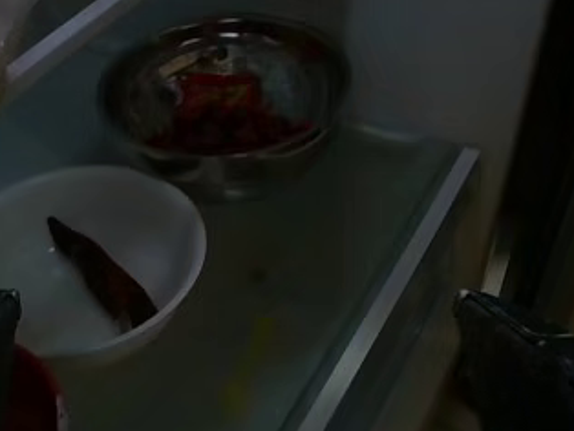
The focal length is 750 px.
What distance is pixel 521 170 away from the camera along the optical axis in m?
0.588

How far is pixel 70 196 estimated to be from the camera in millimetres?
516

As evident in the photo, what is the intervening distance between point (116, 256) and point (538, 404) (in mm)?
445

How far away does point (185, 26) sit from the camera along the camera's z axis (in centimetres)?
58.6

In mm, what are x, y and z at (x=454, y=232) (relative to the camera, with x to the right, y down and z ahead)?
(128, 14, 601)

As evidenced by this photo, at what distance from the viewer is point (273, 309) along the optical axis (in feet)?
1.636

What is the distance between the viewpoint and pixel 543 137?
559 millimetres

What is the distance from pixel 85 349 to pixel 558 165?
0.363 metres

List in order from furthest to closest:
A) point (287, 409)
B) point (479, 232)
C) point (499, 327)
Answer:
point (479, 232) → point (287, 409) → point (499, 327)

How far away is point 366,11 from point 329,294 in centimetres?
20.9

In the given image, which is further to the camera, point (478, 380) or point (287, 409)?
point (287, 409)

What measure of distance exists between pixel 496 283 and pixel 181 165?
0.339 meters

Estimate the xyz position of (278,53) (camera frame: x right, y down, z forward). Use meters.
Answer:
(-0.008, -0.124, 0.576)

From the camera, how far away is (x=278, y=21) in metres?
0.580

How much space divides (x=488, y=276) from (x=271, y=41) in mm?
296

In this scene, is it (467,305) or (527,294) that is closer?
(467,305)

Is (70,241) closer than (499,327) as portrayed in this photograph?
No

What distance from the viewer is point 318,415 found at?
0.434 metres

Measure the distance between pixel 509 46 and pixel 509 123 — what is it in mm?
63

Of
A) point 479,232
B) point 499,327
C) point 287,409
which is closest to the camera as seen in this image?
point 499,327

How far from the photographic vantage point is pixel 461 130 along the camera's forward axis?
0.586 metres

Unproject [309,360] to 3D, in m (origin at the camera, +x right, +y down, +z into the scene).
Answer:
(0.013, 0.092, 0.475)

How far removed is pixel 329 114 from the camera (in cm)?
53.4
